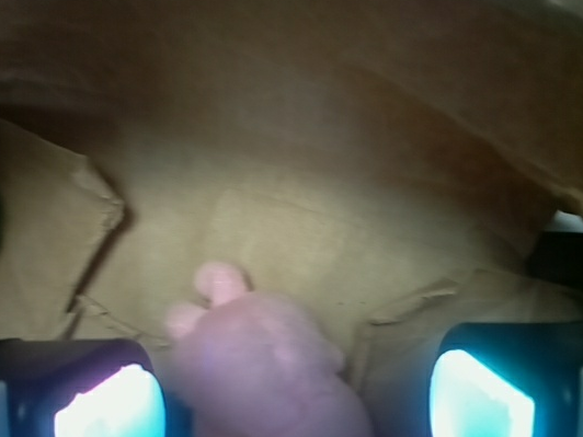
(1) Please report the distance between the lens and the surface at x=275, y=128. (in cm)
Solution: 13.1 cm
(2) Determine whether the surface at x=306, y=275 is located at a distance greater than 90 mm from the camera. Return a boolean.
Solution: true
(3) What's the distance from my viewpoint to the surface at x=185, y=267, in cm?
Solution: 13.1 cm
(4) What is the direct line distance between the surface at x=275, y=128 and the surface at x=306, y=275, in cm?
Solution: 5.4 cm
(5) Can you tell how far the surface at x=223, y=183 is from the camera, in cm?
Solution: 13.6 cm
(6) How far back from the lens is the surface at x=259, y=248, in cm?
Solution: 13.1 cm
